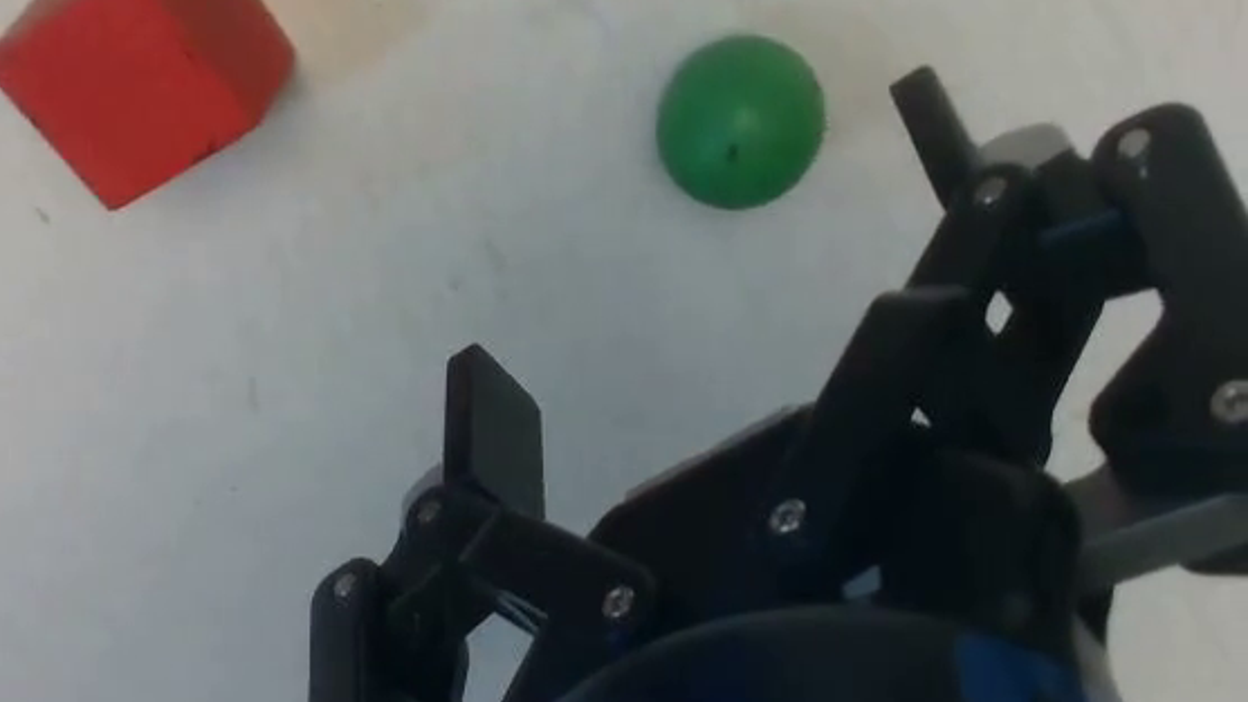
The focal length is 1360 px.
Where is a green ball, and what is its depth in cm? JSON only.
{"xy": [737, 122], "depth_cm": 34.1}
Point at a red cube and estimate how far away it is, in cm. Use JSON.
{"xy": [140, 54], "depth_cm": 32.8}
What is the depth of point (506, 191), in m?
0.401
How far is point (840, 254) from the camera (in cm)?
40.8
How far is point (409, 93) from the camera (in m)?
0.383
